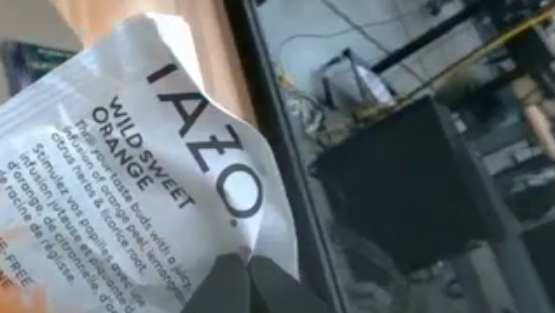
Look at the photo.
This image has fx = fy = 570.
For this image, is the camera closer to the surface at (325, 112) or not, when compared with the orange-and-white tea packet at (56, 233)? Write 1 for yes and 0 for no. 0
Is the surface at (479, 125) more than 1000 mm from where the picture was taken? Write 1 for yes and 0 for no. 1
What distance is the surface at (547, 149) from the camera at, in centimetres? Approx. 230.3 cm
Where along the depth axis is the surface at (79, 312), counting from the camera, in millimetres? Approx. 103 mm
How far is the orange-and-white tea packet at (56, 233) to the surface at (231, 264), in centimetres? Approx. 3.4 cm
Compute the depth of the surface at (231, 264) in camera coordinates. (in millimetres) Approx. 99 mm
